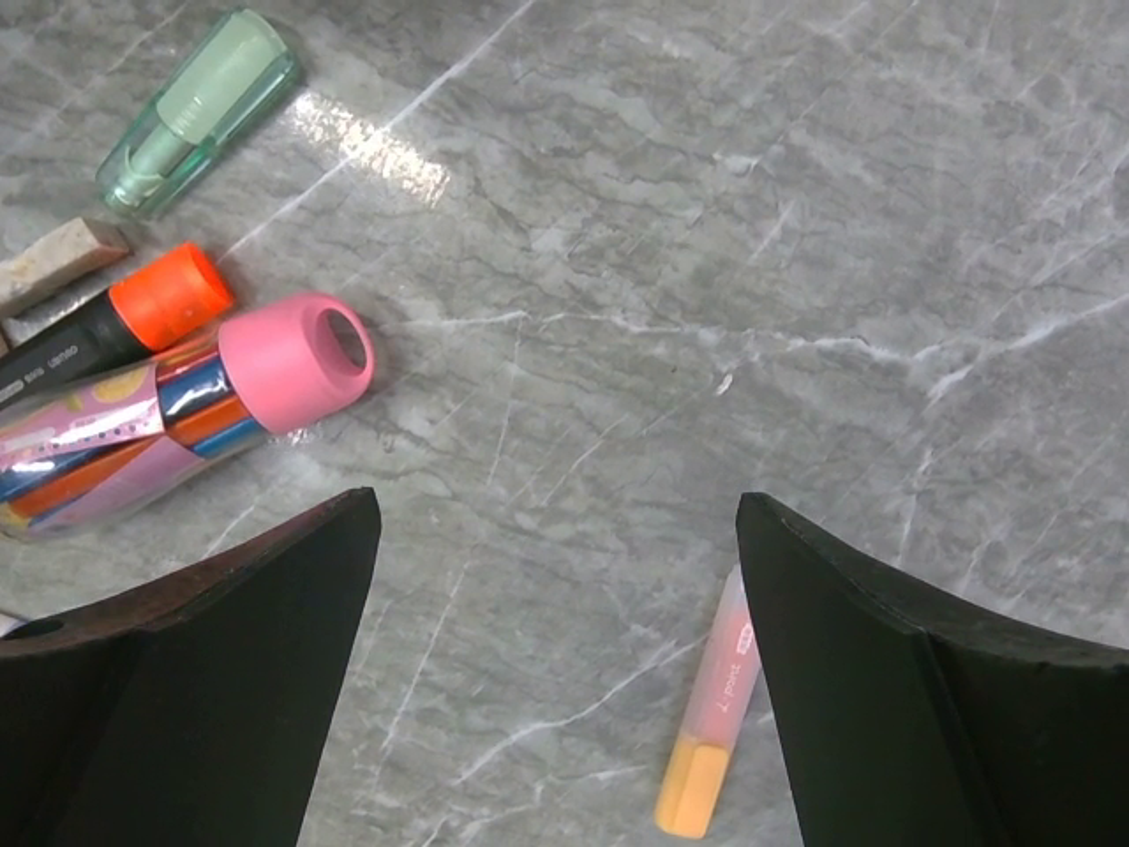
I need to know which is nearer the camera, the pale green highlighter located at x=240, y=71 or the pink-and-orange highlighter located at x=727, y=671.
pale green highlighter
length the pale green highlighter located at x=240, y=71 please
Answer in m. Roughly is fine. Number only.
0.08
